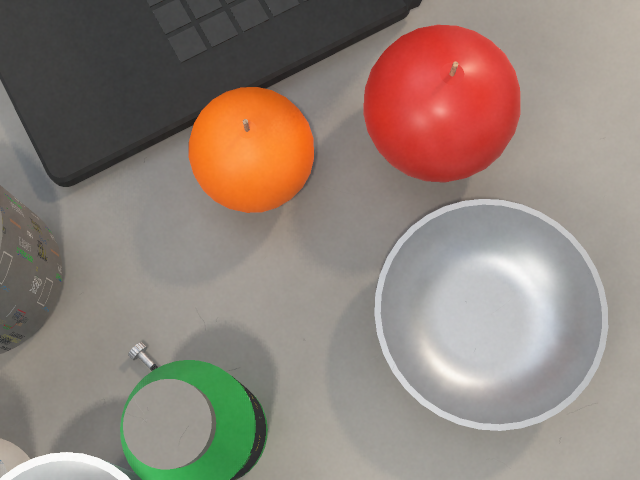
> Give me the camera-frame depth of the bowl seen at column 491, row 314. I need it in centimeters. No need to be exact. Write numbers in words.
Forty-three centimetres
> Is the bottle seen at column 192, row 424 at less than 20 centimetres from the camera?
No
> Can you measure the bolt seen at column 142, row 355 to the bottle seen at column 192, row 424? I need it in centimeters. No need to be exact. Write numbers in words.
Fifteen centimetres
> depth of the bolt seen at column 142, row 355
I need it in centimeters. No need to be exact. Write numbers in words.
Forty-three centimetres
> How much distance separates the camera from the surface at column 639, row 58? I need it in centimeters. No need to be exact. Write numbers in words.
Forty-seven centimetres
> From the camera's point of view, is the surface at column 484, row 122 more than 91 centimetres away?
No
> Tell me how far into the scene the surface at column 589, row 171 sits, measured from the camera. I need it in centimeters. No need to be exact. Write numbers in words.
Forty-six centimetres
